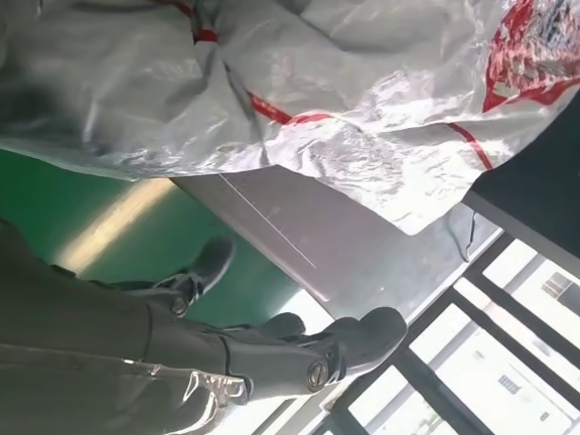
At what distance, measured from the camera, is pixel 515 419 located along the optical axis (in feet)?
7.82

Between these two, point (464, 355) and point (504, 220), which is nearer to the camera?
point (504, 220)

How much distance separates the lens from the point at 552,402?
235.9 cm

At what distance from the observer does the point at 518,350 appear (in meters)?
2.50

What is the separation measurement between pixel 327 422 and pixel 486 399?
939mm

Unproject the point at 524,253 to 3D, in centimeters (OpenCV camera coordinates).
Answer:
(149.1, 22.7, 275.0)

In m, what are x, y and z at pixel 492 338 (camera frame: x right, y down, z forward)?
(1.215, 0.726, 2.588)

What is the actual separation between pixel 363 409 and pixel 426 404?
0.38 metres

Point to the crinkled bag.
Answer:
(316, 98)

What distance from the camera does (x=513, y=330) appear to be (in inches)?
101.30

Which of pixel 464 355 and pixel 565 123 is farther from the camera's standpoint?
pixel 464 355

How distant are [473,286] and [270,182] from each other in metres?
2.79

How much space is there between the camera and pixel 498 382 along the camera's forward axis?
2.48 m

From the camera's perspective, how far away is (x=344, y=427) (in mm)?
2615

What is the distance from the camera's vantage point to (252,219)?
277 millimetres

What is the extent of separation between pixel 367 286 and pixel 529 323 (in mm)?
2499

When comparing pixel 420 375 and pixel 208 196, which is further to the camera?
pixel 420 375

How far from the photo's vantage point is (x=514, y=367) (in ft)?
8.17
